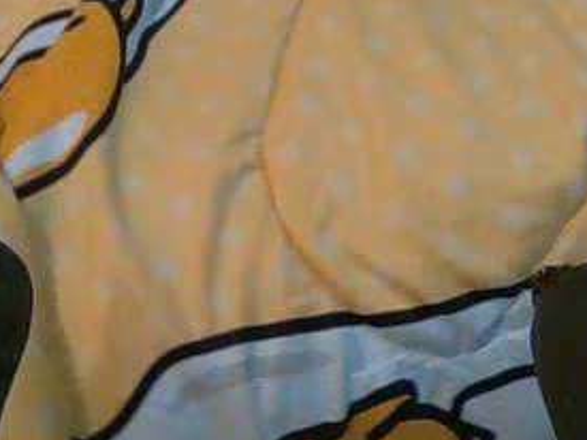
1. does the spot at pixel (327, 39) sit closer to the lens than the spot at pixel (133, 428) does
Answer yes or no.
no
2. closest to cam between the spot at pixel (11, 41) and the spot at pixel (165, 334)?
spot at pixel (165, 334)
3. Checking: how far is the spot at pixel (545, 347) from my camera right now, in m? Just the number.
0.10
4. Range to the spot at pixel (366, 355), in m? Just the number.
0.35
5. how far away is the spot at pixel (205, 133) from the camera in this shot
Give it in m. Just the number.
0.37
